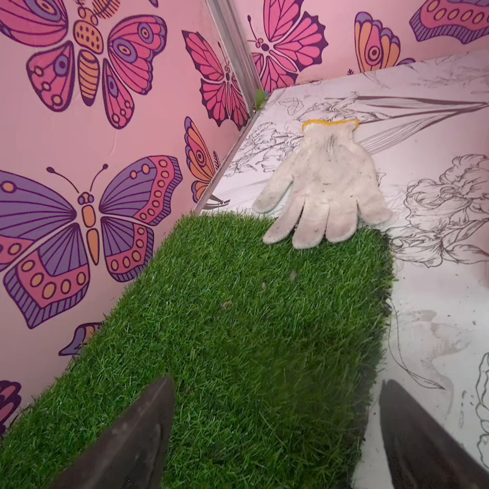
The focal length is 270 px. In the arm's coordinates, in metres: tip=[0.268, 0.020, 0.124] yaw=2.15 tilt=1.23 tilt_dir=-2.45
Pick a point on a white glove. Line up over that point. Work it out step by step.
White glove: at (322, 190)
Going straight down, the gripper lands at: (325, 447)
Offset right in the image ~ 0.027 m
Offset up in the image ~ 0.219 m
Image right, in the arm's axes = (cos(yaw), sin(yaw)) = (cos(2.15), sin(2.15)) = (-0.547, 0.837)
Image up, in the arm's axes = (-sin(yaw), cos(yaw)) = (-0.837, -0.547)
Move = offset right * image right + offset up * image up = 0.027 * (-0.547, 0.837) + 0.219 * (-0.837, -0.547) = (-0.198, -0.097) m
New position = tip + move = (0.268, 0.020) + (-0.198, -0.097) = (0.070, -0.077) m
Length of the move = sqrt((-0.198)**2 + (-0.097)**2) = 0.220 m
Lined up to begin with (within 0.02 m)? 0.220 >= 0.02, so no
